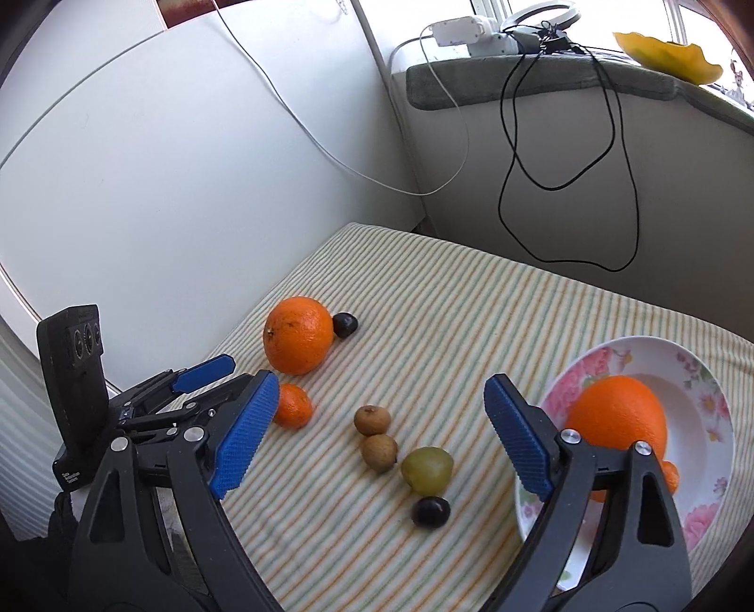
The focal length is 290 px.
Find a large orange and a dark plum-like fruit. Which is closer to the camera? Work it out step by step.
Large orange: pixel (297, 336), depth: about 23.4 cm
Dark plum-like fruit: pixel (430, 513), depth: about 13.4 cm
Compare the depths: 13.4 < 23.4
Closer to the camera: dark plum-like fruit
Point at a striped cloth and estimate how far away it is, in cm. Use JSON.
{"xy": [448, 315], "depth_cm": 25.3}
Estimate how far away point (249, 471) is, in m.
0.200
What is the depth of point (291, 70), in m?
0.292
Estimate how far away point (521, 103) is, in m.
0.293
